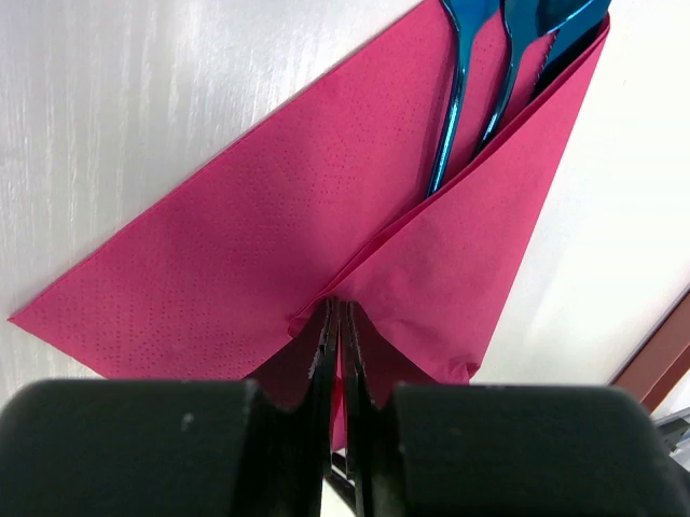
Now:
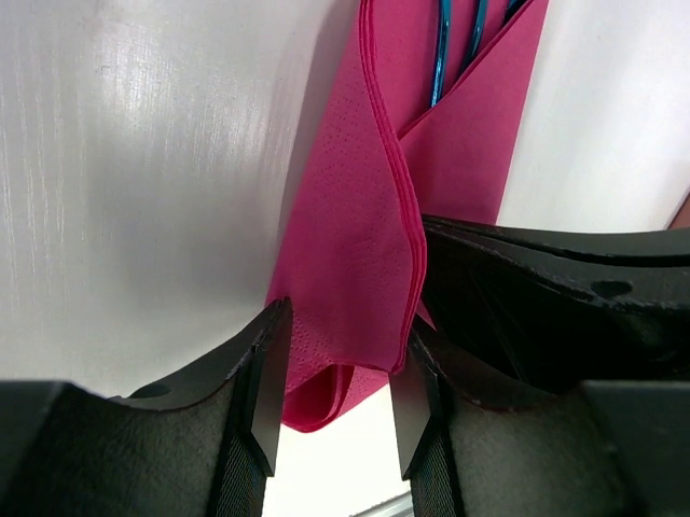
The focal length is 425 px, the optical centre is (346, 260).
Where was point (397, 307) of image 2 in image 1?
moved
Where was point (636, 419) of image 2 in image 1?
on the gripper
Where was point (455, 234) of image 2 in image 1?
moved
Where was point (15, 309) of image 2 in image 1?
out of view
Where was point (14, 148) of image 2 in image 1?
out of view
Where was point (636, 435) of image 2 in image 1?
on the gripper
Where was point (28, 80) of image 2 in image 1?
out of view
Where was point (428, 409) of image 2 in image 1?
on the gripper
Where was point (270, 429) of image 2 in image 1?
on the gripper
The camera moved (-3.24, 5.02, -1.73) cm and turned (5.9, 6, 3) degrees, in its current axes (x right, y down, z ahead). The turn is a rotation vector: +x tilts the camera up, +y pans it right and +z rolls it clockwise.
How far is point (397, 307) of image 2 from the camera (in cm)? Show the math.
In image 1: it moved, so can't triangulate
Depth ≈ 12.4 cm
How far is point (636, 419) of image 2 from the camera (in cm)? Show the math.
In image 1: it moves with the camera, so can't triangulate
Depth ≈ 3.2 cm
